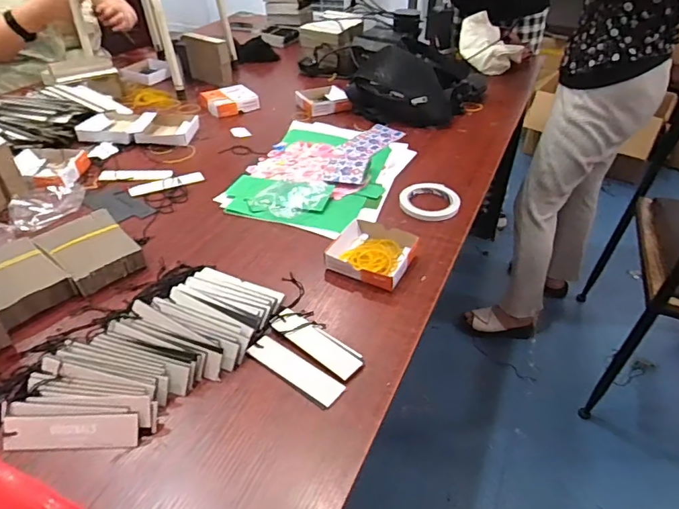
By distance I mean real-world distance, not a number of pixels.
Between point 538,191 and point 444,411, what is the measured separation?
688 millimetres

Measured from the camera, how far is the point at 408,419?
4.226 feet

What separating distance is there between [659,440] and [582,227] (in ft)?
2.364

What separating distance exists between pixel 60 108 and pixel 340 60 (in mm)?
743

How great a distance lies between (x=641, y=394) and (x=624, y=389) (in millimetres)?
52

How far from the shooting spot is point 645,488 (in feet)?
3.788

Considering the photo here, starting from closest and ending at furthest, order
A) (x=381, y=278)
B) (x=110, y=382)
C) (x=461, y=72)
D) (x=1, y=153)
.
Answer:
(x=110, y=382), (x=381, y=278), (x=1, y=153), (x=461, y=72)

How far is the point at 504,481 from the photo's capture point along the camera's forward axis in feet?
3.830

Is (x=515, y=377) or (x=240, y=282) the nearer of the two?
(x=240, y=282)

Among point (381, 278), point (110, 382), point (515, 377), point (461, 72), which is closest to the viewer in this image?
point (110, 382)

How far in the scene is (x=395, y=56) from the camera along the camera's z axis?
1144 mm

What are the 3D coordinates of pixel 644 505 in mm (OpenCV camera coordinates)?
(756, 624, 1108)

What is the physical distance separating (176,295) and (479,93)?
0.967m

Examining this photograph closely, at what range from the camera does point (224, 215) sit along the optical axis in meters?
0.802

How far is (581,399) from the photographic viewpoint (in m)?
1.358

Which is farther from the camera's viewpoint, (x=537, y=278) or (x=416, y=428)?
(x=537, y=278)

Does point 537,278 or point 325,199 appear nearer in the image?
point 325,199

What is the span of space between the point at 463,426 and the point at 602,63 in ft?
3.324

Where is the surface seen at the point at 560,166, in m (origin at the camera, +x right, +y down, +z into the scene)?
(0.614, -0.244, 1.257)

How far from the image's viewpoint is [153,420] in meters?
0.497

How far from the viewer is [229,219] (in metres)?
0.793

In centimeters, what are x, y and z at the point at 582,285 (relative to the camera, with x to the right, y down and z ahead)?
(92.2, 11.8, 171.0)

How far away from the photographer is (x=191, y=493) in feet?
1.502
